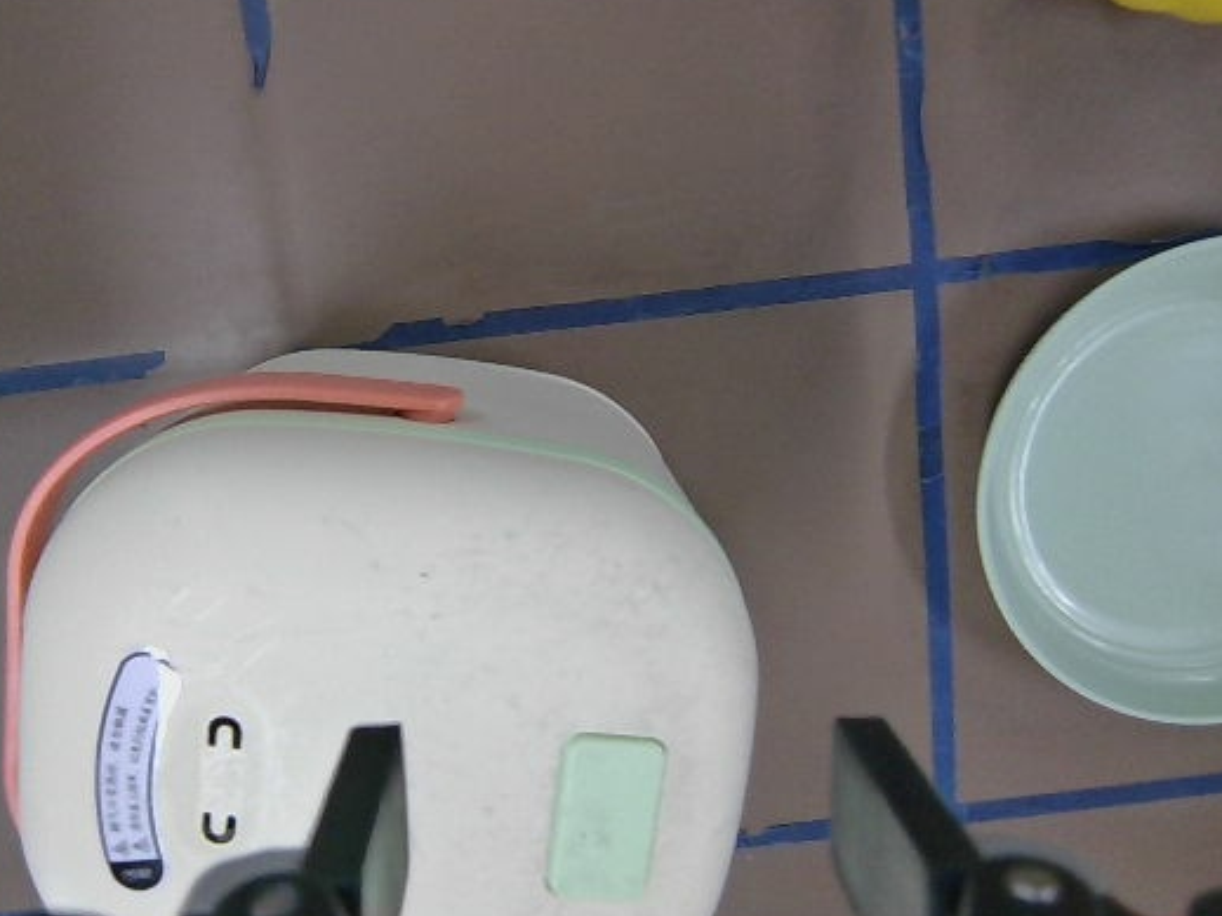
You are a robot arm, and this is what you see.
**Question:** Jaw opening for the button? I need it in meters. Use a full sentence.
**Answer:** Width-wise, the button comes in at 0.026 m.

